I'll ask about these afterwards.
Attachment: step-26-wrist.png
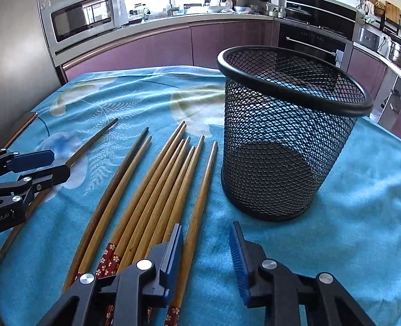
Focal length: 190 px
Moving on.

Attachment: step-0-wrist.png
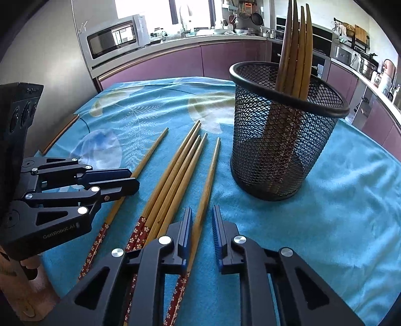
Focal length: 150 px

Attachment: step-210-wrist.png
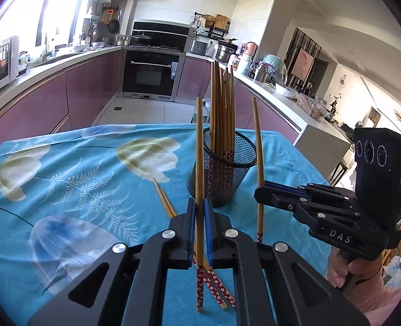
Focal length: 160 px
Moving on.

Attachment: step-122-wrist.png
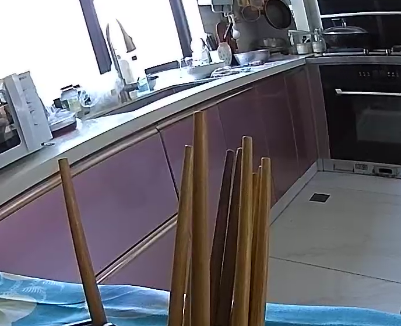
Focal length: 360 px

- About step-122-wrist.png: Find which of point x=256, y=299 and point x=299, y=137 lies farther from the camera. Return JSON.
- {"result": "point x=299, y=137"}
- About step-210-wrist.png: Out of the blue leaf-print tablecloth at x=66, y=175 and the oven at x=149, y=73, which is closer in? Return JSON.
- {"result": "blue leaf-print tablecloth"}
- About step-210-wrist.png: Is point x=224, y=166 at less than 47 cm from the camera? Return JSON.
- {"result": true}
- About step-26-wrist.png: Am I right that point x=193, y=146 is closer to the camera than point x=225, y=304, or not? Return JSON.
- {"result": false}
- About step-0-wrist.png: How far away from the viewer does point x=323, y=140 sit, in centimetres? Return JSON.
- {"result_cm": 7.7}
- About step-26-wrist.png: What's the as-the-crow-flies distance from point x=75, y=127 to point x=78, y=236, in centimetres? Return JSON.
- {"result_cm": 17.5}
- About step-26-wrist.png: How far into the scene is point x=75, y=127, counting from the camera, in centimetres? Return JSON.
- {"result_cm": 23.2}
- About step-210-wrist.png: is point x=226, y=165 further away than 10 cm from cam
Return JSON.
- {"result": true}
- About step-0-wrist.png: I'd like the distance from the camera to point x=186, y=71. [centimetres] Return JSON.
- {"result_cm": 84.9}
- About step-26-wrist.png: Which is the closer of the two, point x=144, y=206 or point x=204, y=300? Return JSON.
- {"result": "point x=204, y=300"}
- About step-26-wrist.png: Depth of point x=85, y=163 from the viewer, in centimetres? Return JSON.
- {"result_cm": 18.1}
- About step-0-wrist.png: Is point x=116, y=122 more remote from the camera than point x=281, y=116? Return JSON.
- {"result": true}
